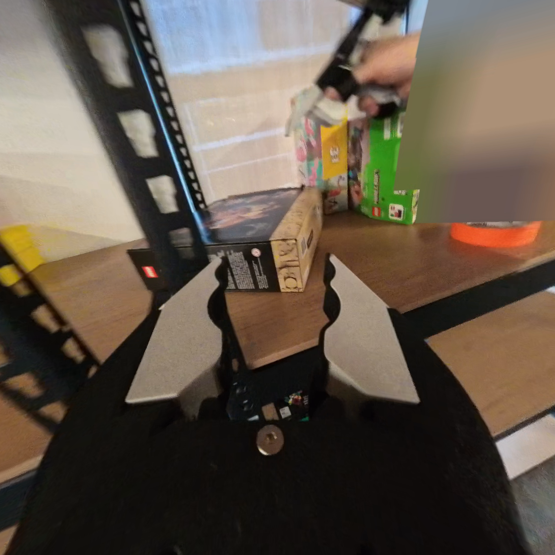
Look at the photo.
Distance, the point at x=79, y=388 to the point at x=405, y=21 in centimetres? Roughly is fine.

~108 centimetres

How far off is the point at x=404, y=371 from whoever took this picture in centimetres? Roughly is fine.

~7 centimetres

For this photo, is the point at x=44, y=402 or the point at x=203, y=122 closer to the camera?

the point at x=44, y=402

How far into the scene is the point at x=298, y=118, counting from the camera in centimetres? Roughly is fine.

~31 centimetres

Estimate the real-world distance between the point at x=298, y=118 and the point at x=404, y=371. Measure in centimetres. Roughly is fine.

~35 centimetres

Of the point at x=79, y=388 and the point at x=209, y=53, which lies nearer to the camera?

the point at x=79, y=388

Depth of the point at x=405, y=21 from the viewer in centimetres? Roughly is fine.

~67 centimetres

